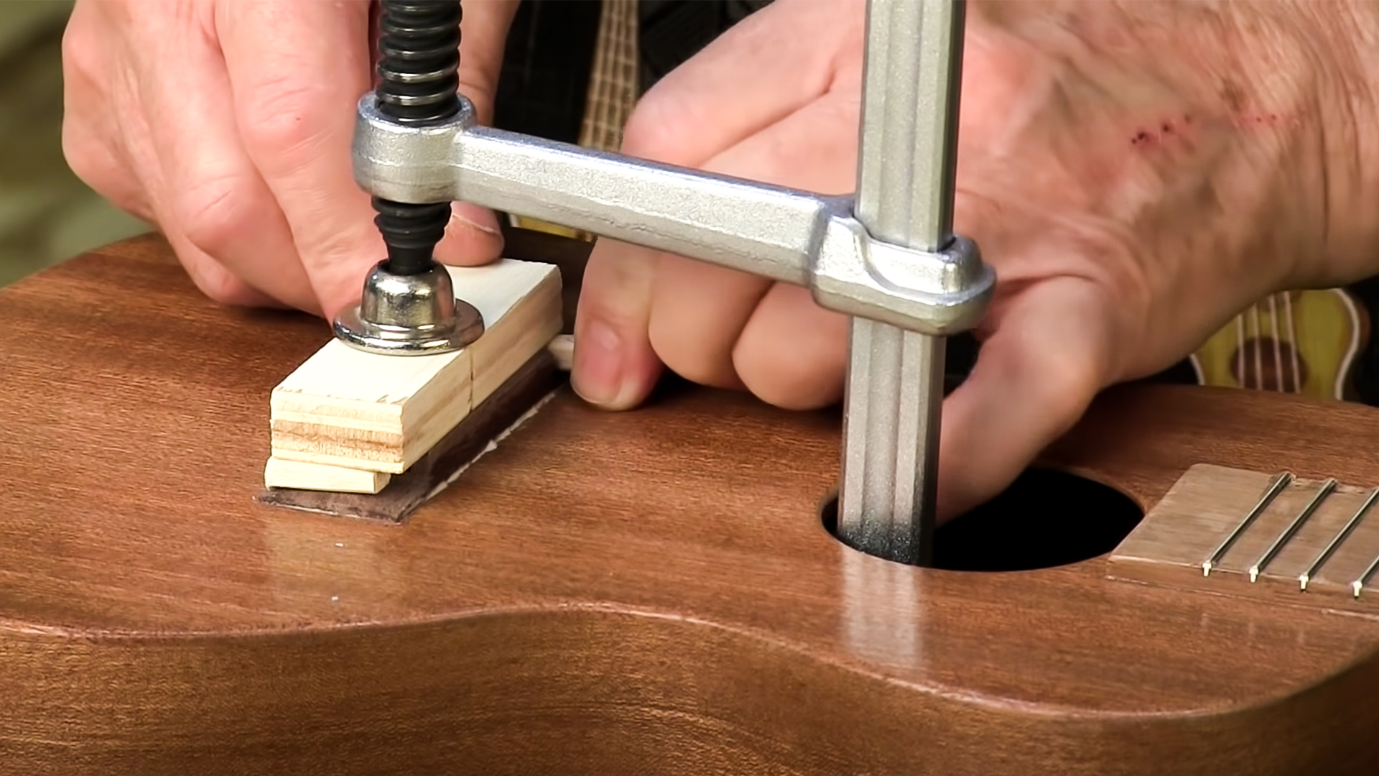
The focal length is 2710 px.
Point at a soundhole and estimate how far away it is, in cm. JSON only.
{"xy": [1032, 525], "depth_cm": 54.2}
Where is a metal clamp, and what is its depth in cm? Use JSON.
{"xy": [679, 217], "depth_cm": 49.0}
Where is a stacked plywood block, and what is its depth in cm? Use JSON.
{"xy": [406, 392], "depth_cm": 50.3}
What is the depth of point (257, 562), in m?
0.484
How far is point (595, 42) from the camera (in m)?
0.743
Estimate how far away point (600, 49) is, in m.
0.743
